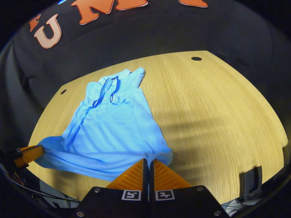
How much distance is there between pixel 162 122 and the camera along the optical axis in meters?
0.258

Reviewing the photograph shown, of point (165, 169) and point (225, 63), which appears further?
point (225, 63)

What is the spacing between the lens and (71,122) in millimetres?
313

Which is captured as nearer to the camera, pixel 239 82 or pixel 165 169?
pixel 165 169

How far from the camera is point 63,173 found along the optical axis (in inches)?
7.87

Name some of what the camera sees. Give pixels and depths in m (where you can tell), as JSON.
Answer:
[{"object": "wooden table", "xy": [219, 110], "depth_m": 0.238}, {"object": "light blue polo shirt", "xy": [110, 127], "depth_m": 0.276}, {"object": "dark bracket", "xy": [248, 182]}]

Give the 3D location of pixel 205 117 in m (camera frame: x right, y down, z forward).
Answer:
(0.143, 0.023, 0.235)

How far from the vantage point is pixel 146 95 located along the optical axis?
343 mm

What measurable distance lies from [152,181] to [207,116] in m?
0.214

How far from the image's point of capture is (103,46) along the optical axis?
1.610 ft

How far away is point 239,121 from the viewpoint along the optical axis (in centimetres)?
19.9

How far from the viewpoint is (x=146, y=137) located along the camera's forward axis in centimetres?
23.5

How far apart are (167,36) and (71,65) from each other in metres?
0.618

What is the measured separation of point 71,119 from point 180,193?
42.9 centimetres

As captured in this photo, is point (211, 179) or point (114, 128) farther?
point (114, 128)

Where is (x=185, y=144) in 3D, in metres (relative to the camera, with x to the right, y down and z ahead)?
(0.081, 0.081, 0.206)

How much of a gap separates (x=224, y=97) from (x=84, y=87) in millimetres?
611

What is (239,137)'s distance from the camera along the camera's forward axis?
173 mm
